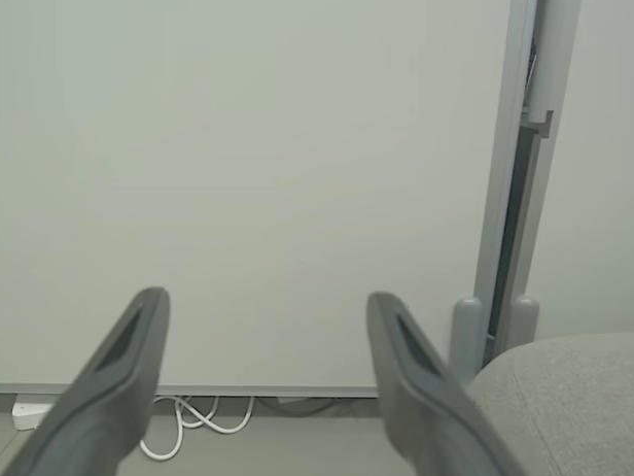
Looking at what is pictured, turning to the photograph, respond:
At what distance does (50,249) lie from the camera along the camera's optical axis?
0.72 metres

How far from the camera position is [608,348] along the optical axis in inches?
17.11

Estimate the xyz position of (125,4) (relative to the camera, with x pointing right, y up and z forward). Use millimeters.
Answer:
(-233, 282, 609)

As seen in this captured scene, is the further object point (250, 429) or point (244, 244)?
point (250, 429)

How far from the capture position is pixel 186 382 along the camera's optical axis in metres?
0.81

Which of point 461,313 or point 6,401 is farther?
point 6,401

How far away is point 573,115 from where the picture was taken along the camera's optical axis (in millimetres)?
664

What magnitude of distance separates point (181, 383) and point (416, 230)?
1.471 feet

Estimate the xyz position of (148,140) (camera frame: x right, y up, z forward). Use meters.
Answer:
(-0.226, 0.130, 0.667)

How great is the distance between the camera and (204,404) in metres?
0.88

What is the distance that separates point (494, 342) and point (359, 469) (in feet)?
0.93

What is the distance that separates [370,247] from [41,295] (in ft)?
1.67

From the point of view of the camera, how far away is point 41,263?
2.385 feet

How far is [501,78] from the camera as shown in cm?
64.7

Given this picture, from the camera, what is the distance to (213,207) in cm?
70.0

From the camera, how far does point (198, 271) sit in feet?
2.41

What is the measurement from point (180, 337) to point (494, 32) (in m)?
0.60

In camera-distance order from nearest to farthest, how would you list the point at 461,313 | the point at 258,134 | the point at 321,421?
the point at 258,134, the point at 461,313, the point at 321,421

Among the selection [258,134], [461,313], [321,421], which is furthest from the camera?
[321,421]

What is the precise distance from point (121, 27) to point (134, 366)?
64.1 cm

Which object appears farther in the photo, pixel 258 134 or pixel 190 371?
pixel 190 371

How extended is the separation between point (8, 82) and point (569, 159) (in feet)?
2.41

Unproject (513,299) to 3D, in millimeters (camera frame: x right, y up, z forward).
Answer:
(282, -90, 752)
